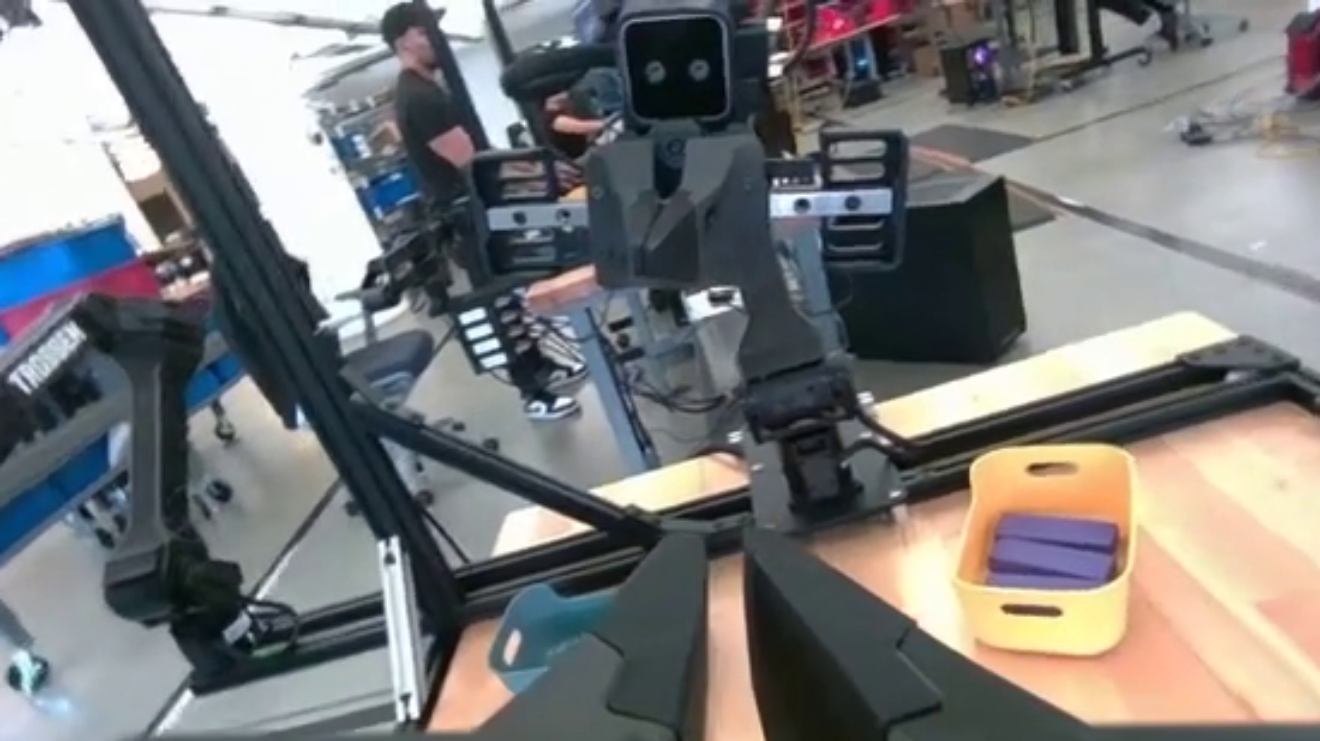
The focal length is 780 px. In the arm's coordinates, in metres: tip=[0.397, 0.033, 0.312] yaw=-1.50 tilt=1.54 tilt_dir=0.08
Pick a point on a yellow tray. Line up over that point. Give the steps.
Yellow tray: pixel (1047, 607)
Spot straight below the gripper: below the image
Offset right in the image ≈ 0.133 m
Offset up in the image ≈ 0.275 m
Image right, in the arm's axes = (cos(yaw), sin(yaw)) = (cos(-1.50), sin(-1.50)) = (0.071, -0.997)
Image up, in the arm's axes = (-sin(yaw), cos(yaw)) = (0.997, 0.071)
Move = offset right × image right + offset up × image up = 0.133 × (0.071, -0.997) + 0.275 × (0.997, 0.071) = (0.284, -0.113) m
Target = tip + move = (0.397, 0.033) + (0.284, -0.113) = (0.681, -0.080) m
Distance to move = √(0.284² + (-0.113)²) = 0.306 m
Lined up already (within 0.02 m)? 0.306 ≥ 0.02, so no
